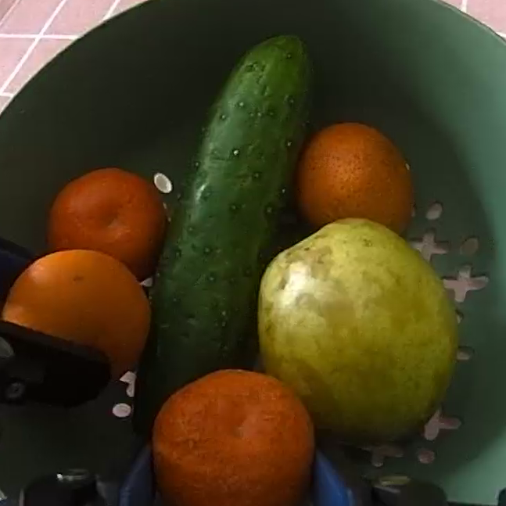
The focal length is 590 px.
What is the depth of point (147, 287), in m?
0.198
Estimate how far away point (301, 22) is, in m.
0.185
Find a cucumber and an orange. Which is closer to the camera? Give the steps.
Cucumber: at (220, 240), depth ≈ 18.2 cm
Orange: at (233, 437), depth ≈ 12.4 cm
Comparison: 12.4 < 18.2
Closer: orange
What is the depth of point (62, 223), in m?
0.191
